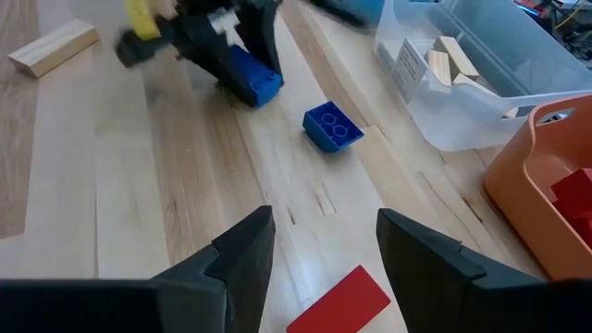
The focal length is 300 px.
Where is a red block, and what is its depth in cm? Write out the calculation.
Location: (572, 189)
Edge pixels: (571, 174), (571, 218)
Size in pixels = 218 − 174 = 44 px
Actual size ≈ 3.6 cm
Distance from the camera = focal length × actual size ÷ size in pixels = 300 × 3.6 ÷ 44 = 24.5 cm
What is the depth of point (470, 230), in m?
0.26
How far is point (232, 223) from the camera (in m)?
0.23
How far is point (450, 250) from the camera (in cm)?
7.1
